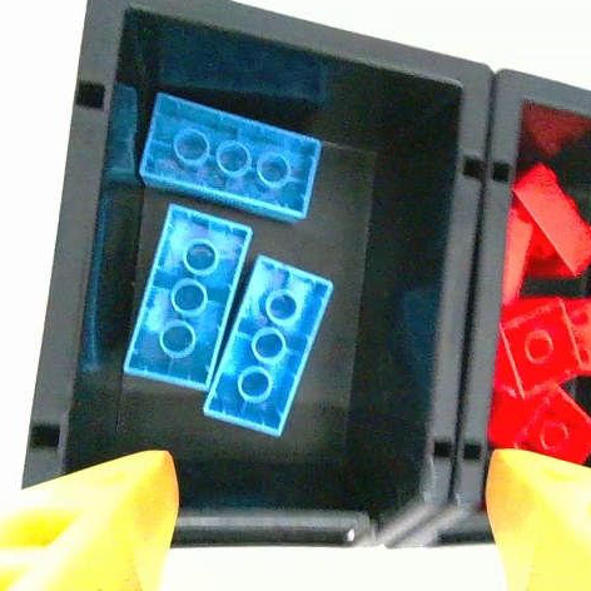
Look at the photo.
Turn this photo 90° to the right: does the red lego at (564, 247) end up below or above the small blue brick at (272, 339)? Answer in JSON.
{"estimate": "below"}
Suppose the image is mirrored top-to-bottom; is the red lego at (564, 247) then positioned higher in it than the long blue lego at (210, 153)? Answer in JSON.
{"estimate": "yes"}
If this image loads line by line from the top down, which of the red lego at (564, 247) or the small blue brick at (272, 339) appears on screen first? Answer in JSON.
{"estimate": "the red lego"}
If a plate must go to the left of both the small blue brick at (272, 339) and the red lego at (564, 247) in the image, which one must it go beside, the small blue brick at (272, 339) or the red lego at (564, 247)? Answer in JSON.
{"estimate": "the small blue brick"}
